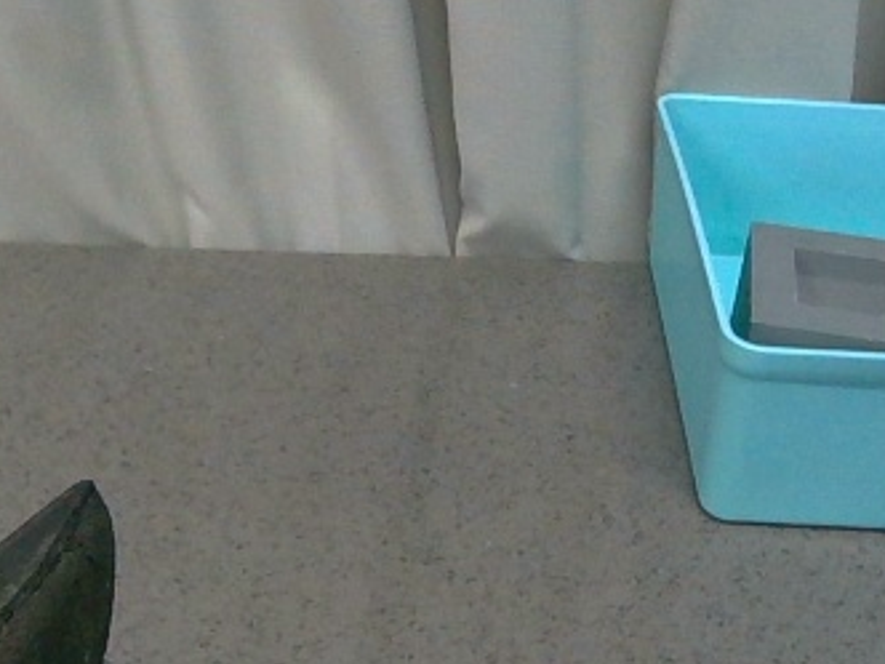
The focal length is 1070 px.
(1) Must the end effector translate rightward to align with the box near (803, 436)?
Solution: yes
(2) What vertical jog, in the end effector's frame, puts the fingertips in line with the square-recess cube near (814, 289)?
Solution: down: 0.167 m
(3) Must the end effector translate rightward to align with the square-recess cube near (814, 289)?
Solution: yes
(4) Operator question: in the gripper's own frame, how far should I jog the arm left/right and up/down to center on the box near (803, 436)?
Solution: right: 0.136 m, then down: 0.192 m
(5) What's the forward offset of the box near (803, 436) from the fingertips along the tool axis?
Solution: 0.268 m
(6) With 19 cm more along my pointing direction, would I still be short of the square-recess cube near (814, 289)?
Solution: yes
